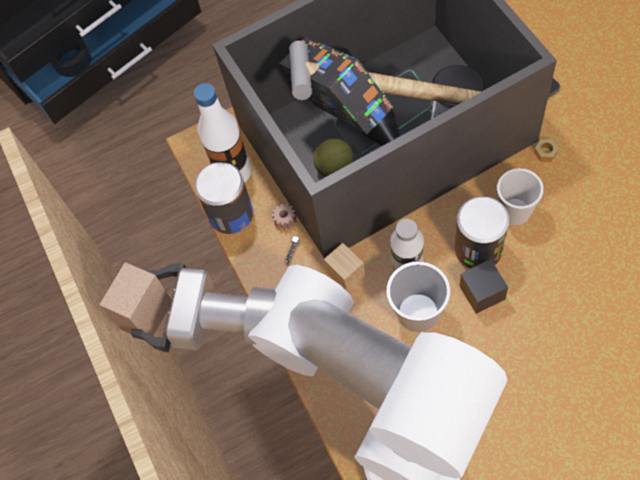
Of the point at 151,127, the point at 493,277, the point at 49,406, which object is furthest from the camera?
the point at 151,127

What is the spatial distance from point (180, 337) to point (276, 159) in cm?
30.5

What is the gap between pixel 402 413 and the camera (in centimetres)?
92.1

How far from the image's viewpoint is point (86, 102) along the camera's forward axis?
2705 mm

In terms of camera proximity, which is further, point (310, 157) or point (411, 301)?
point (310, 157)

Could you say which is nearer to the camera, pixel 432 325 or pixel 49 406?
pixel 432 325

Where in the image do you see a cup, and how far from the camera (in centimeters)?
[519, 194], 144.3 centimeters

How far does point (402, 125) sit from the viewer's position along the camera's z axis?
4.867ft

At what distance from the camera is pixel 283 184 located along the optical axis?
1.437 m

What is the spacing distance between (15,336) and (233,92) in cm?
128.1

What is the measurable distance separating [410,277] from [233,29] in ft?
5.306

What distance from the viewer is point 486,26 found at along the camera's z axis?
1.423 m

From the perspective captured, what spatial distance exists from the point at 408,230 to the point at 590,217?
318 mm

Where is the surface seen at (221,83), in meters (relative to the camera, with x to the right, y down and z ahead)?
(-0.287, -0.456, 2.689)

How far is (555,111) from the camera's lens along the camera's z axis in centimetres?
152.1

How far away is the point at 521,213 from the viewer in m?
1.388

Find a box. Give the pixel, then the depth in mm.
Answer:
(136,300), 1251 mm

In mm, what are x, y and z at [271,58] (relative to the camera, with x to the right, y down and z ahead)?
(-76, -284, 1447)

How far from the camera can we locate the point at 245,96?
1.332 meters
